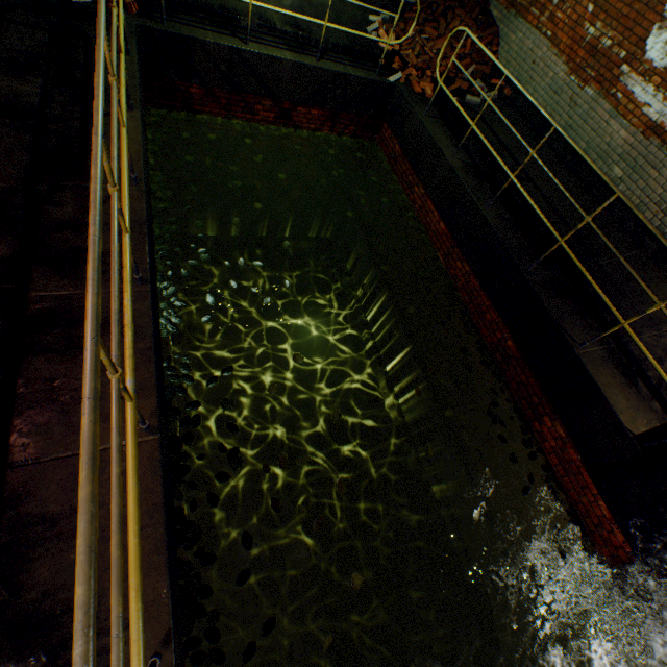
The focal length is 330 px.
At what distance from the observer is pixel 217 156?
700 cm

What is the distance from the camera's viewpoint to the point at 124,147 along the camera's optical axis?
2.77 m

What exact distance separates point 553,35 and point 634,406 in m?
6.74

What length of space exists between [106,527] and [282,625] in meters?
5.50

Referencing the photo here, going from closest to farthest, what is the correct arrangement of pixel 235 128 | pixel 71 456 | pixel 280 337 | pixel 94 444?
pixel 94 444 → pixel 71 456 → pixel 235 128 → pixel 280 337

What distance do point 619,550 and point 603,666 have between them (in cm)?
194

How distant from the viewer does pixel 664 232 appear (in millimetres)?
5031

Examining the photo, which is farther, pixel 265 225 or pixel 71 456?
pixel 265 225

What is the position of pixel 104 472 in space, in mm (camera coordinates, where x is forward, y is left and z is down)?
(2104, 1443, 878)

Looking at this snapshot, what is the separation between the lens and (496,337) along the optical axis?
5285 millimetres

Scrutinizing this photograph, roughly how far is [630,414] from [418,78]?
7.39 meters

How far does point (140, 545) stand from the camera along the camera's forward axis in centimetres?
156

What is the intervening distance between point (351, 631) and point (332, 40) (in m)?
11.3

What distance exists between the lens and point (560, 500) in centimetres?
443

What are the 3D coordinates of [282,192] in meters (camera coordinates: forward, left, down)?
(8.24, 1.25, -3.49)

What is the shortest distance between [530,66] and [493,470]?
774 centimetres

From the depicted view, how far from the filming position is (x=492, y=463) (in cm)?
561

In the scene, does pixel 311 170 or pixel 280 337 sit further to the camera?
pixel 280 337

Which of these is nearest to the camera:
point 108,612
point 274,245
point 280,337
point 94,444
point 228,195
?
point 94,444

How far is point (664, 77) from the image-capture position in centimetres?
486

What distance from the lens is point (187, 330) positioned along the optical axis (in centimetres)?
750

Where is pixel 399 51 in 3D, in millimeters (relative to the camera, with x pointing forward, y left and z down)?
(7281, -1445, -6155)
